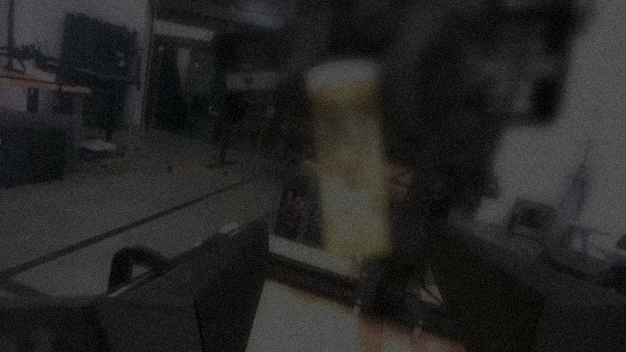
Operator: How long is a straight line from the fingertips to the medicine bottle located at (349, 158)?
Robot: 1 inch.
